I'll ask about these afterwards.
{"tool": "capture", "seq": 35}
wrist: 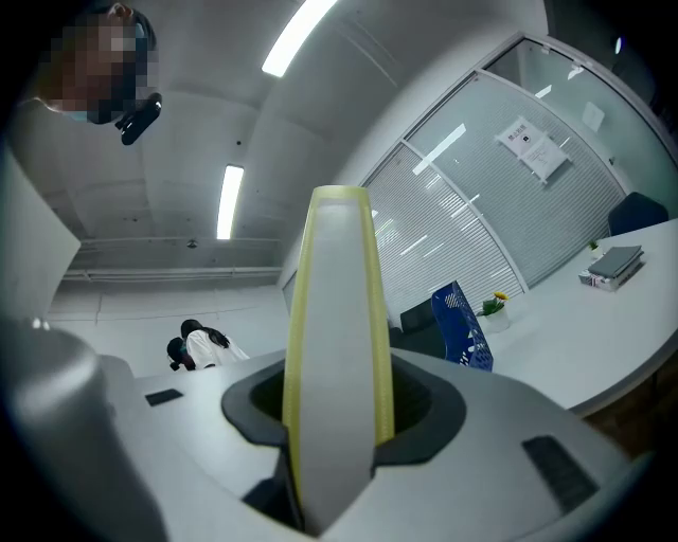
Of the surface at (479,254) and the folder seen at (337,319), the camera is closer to the folder seen at (337,319).
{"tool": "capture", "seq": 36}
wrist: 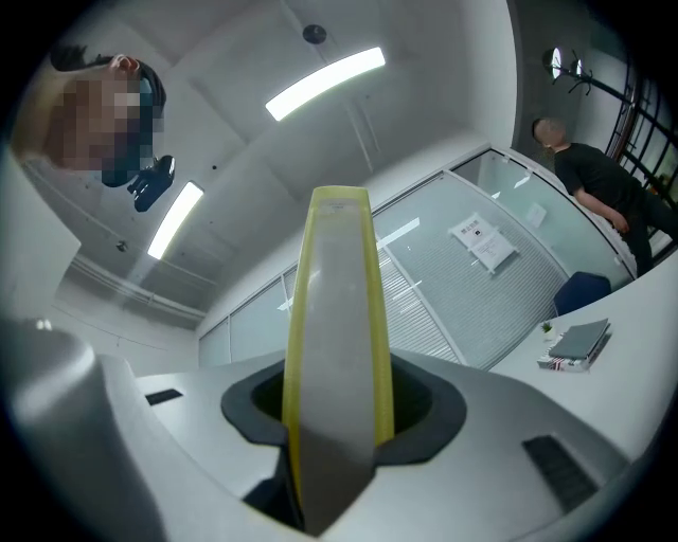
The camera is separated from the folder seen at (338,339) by 7.3 cm.
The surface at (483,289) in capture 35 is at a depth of 84.9 cm.
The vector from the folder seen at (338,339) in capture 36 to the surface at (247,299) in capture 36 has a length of 213.3 cm.
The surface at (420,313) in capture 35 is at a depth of 105.8 cm.
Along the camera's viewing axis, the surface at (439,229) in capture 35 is 107.8 cm out.
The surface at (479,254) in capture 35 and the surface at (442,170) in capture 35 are 70.2 cm apart.
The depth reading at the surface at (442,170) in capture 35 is 101.6 cm.
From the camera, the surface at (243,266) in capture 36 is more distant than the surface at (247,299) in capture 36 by 41.2 cm.
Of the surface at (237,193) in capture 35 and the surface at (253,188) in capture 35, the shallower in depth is the surface at (237,193) in capture 35.
